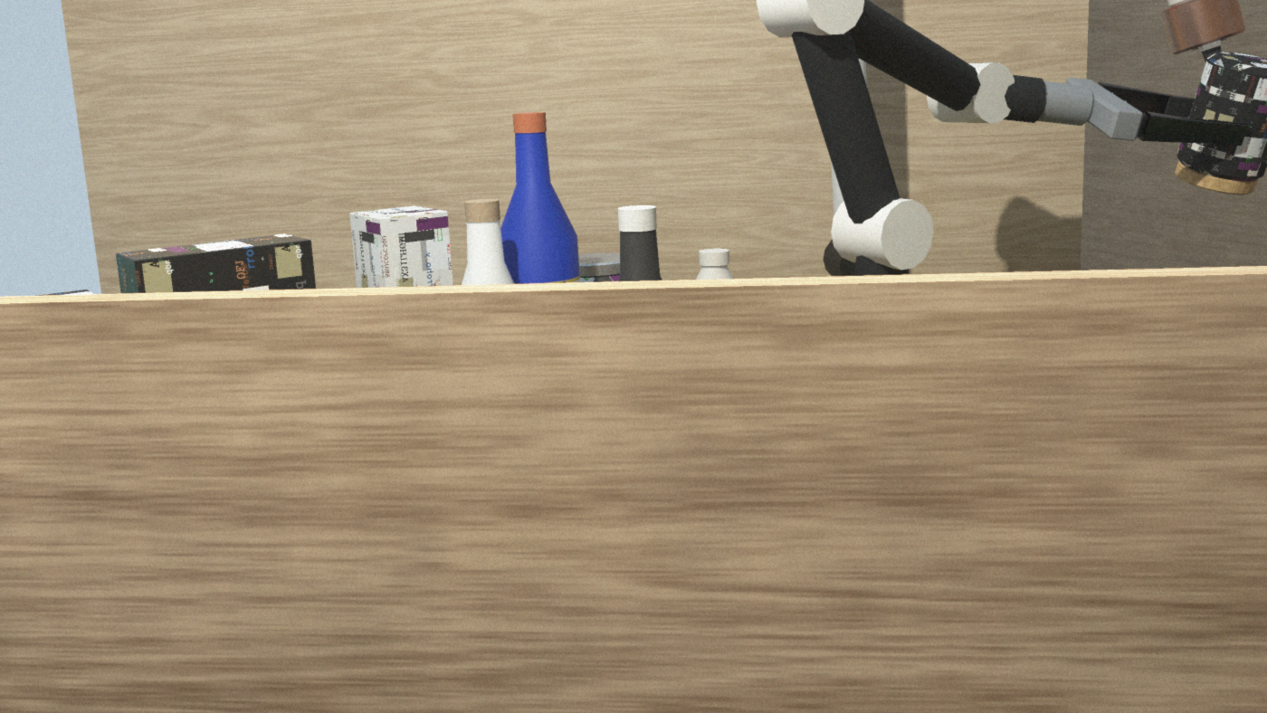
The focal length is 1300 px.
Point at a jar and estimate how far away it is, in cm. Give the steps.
Location: (1231, 101)
Edge pixels: (1215, 191), (1242, 55)
Size in pixels = √((1242 − 1215)² + (191 − 55)²) = 139 px
True size ≈ 13.9 cm
Depth = focal length × true size / size in pixels = 1300 × 13.9 / 139 = 130.0 cm
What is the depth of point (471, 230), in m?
1.120
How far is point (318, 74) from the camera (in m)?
1.669
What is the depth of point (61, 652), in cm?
66.6
